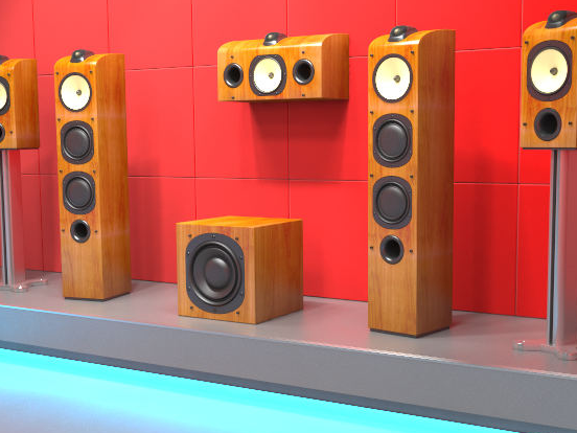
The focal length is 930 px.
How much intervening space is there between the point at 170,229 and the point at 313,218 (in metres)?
0.77

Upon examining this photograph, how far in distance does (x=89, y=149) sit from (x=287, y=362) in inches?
52.7

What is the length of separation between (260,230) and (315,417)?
72 centimetres

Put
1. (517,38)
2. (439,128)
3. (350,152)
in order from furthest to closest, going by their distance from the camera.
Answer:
(350,152), (517,38), (439,128)

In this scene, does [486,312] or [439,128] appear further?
[486,312]

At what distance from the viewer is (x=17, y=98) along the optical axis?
411cm

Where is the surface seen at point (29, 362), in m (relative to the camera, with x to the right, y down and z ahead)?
(-1.09, 0.61, 3.88)

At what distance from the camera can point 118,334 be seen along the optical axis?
350cm

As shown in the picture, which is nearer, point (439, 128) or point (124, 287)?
point (439, 128)

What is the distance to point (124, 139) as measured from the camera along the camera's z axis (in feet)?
13.2

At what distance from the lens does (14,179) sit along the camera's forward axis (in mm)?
4225

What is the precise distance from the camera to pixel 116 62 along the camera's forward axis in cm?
394

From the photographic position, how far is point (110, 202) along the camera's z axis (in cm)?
392

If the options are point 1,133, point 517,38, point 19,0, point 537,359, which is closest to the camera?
point 537,359

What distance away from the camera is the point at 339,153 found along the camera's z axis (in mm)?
3843

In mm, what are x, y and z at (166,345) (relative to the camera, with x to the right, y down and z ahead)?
(-447, 474, 3383)

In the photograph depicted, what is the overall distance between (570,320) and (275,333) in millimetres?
991

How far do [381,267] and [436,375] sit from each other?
504 millimetres

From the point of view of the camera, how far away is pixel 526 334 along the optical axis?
319cm

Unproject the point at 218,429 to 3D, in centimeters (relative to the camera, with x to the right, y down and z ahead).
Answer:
(-22, 69, 296)

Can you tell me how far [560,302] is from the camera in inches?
114

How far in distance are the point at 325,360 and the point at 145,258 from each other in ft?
5.37
